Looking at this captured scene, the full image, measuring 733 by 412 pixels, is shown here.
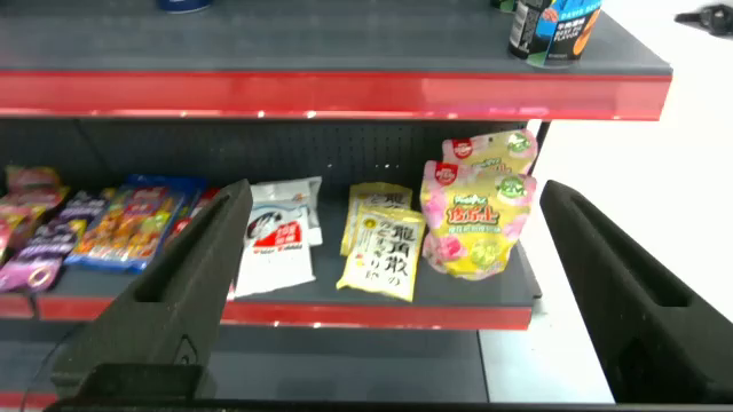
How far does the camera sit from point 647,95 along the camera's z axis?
1.100 feet

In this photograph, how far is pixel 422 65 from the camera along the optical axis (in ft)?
1.072

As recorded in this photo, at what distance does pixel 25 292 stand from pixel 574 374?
124.9 cm

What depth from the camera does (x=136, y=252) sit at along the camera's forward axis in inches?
26.33

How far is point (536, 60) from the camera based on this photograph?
1.071 ft

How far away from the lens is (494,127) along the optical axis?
2.334 feet

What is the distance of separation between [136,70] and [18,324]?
3.727ft

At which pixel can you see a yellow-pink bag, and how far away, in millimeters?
(475, 218), 601 millimeters

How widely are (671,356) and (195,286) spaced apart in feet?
0.314

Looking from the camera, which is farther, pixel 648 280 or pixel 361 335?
pixel 361 335

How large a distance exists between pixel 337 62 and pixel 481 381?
2.912ft

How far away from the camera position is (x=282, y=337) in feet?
3.307

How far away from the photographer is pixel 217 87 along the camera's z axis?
33.0 cm

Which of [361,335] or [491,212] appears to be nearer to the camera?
[491,212]

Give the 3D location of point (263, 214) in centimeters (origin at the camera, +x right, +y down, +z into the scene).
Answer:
(-19.2, 1.5, 71.2)

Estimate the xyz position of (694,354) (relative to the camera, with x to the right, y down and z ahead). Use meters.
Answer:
(0.058, 0.026, 0.067)

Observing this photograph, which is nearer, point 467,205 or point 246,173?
point 467,205

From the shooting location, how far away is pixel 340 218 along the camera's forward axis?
2.509 ft
